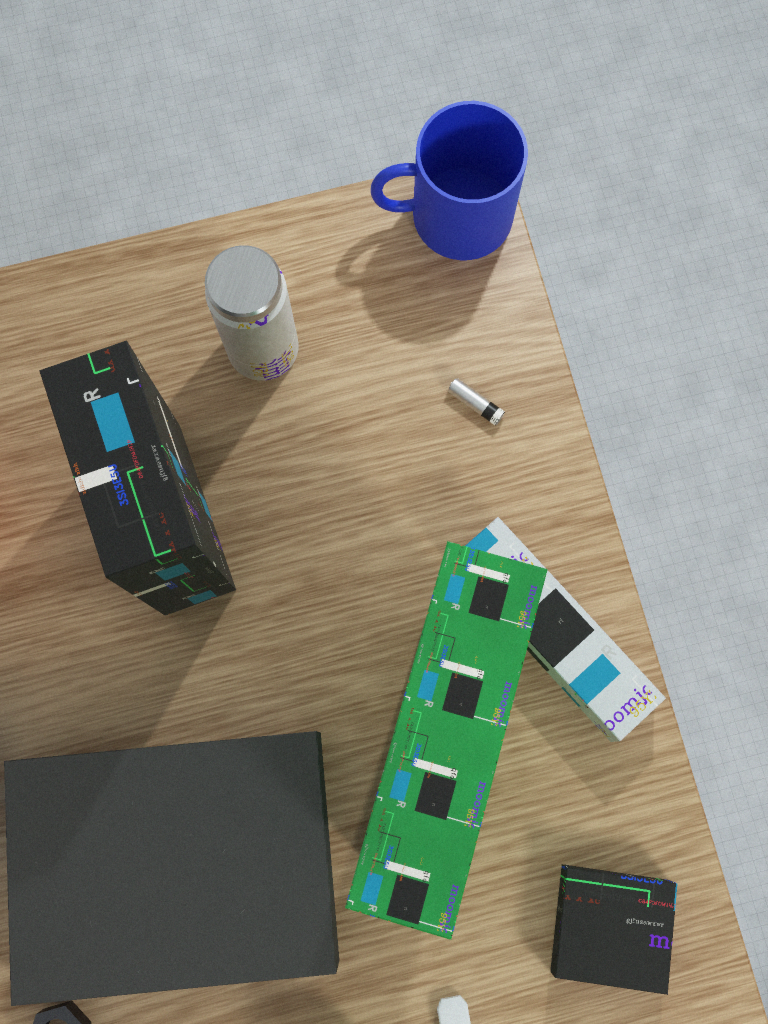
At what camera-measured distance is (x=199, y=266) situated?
1.022 meters

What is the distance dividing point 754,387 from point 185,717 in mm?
1313

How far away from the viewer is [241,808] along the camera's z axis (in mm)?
872

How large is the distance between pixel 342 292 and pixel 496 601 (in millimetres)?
466

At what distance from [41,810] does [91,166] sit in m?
1.433

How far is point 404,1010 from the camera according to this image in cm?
89.9

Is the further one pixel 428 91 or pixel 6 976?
pixel 428 91

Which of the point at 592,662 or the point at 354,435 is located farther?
the point at 354,435

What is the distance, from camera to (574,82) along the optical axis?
205.6 centimetres

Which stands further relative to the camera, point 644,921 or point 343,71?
point 343,71

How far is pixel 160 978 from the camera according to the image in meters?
0.848

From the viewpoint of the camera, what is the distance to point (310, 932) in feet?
2.802

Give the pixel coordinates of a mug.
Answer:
(462,168)

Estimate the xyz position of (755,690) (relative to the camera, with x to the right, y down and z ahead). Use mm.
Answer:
(579, 278, 1843)

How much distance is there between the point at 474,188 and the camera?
103.2cm

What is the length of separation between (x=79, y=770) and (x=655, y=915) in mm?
444

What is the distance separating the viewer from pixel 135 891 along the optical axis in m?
0.860

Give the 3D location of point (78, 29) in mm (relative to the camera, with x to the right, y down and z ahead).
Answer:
(-537, -849, 2080)
